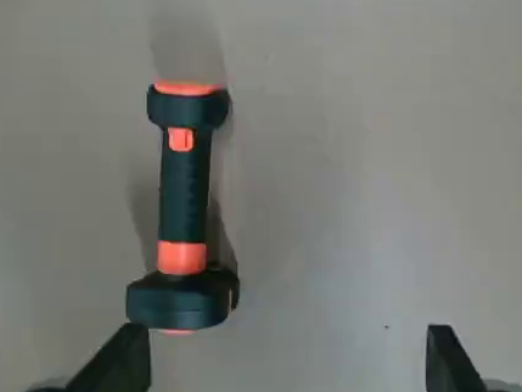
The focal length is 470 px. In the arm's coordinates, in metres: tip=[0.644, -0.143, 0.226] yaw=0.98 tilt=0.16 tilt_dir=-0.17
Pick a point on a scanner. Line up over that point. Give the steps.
Scanner: at (181, 208)
Where the gripper would land: (290, 164)
Error right in the image ≈ -0.072 m
Error up in the image ≈ -0.011 m
Image right, in the arm's axes = (cos(yaw), sin(yaw)) = (cos(0.98), sin(0.98)) = (0.557, 0.830)
Image up, in the arm's axes = (-sin(yaw), cos(yaw)) = (-0.830, 0.557)
Move = error right · image right + error up · image up = -0.072 · (0.557, 0.830) + (-0.011) · (-0.830, 0.557) = (-0.031, -0.066) m
New position = tip + move = (0.644, -0.143) + (-0.031, -0.066) = (0.613, -0.209) m
Length of the move = √((-0.031)² + (-0.066)²) = 0.073 m
Already lined up (within 0.02 m)? 0.073 ≥ 0.02, so no
